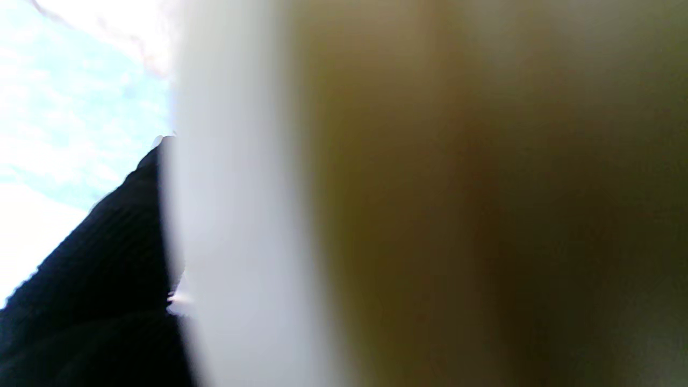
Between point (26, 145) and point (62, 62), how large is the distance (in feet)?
0.569

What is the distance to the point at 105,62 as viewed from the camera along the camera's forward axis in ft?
0.505

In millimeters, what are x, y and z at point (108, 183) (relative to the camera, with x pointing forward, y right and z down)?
(364, -285, -25)

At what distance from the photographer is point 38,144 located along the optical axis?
257mm

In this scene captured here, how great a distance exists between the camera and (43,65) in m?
0.158

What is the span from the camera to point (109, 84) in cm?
17.1

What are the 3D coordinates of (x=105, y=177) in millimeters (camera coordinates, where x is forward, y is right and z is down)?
(336, -267, -30)

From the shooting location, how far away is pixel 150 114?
0.660 ft

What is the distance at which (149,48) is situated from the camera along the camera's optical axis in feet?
0.467

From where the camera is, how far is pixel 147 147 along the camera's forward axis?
9.91 inches

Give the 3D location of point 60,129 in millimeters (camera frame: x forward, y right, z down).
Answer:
(229, -219, -58)

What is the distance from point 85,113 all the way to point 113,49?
0.089 meters

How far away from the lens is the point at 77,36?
137mm

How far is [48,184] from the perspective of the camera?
0.378 m
